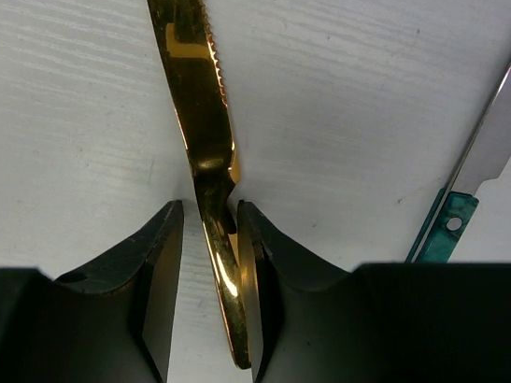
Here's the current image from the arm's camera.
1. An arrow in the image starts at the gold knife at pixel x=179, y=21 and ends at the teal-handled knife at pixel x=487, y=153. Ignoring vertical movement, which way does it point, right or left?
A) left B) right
B
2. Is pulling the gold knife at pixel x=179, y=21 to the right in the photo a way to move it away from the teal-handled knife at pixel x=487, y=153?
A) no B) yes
A
